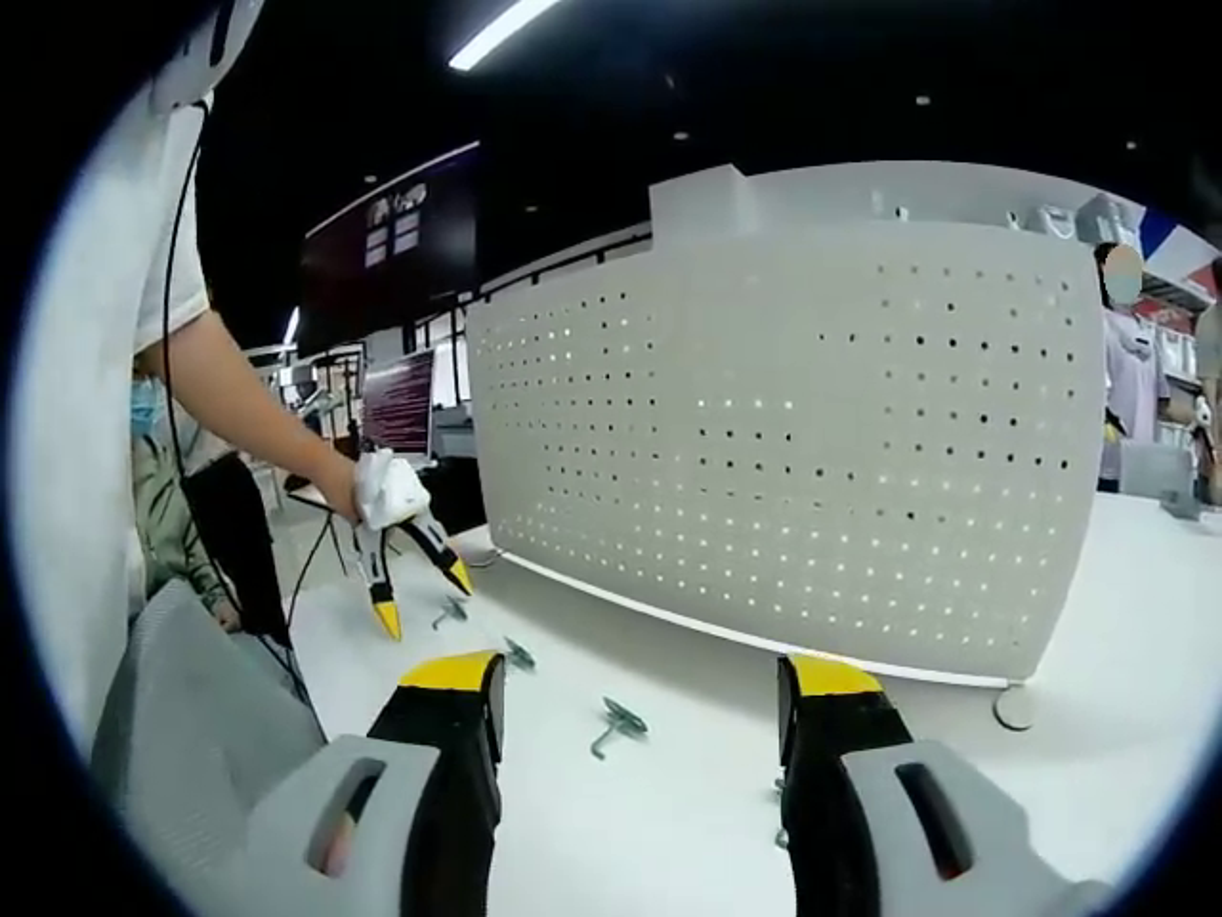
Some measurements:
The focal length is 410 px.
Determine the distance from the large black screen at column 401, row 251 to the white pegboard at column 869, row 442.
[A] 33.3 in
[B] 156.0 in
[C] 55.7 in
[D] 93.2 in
A

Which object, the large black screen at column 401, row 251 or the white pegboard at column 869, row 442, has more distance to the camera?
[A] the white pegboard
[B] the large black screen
B

